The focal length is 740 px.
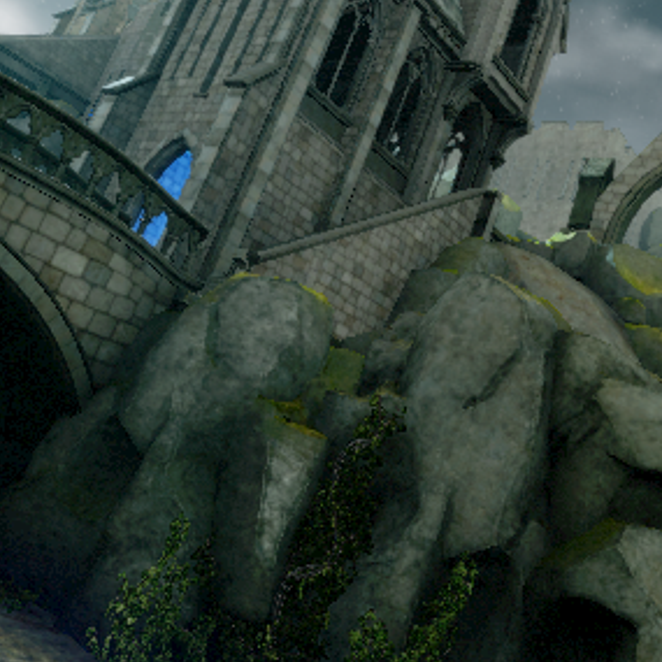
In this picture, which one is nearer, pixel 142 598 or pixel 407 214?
pixel 142 598

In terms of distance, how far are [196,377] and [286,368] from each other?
1649 millimetres

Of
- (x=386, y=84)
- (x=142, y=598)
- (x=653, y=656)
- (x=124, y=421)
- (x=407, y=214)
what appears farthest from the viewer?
(x=386, y=84)

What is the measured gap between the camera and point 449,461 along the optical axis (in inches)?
528

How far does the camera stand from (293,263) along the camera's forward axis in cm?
1855

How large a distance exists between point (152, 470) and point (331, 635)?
4.02m

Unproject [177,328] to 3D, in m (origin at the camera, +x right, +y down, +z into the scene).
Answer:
(-2.84, -0.16, 14.31)

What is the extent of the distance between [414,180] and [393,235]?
4.83m

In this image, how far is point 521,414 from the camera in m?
13.3

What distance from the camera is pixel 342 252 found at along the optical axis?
64.8ft

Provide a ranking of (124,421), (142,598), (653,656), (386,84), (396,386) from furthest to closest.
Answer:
(386,84)
(396,386)
(124,421)
(142,598)
(653,656)

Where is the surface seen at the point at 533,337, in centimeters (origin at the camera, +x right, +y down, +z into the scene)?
(380, 5, 1388)

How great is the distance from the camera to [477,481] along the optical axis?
1319 cm

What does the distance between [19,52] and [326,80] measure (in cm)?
1419

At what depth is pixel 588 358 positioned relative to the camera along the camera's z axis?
13599 millimetres

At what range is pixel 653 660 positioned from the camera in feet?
36.0

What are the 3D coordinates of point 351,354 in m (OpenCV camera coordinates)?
(0.47, 0.36, 15.44)

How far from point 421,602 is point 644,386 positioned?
547cm

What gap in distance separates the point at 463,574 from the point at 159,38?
794 inches

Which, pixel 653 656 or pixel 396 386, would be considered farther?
pixel 396 386

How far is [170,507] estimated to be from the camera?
13373mm

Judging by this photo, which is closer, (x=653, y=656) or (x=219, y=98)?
(x=653, y=656)

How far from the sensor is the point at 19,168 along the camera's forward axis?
12693 millimetres
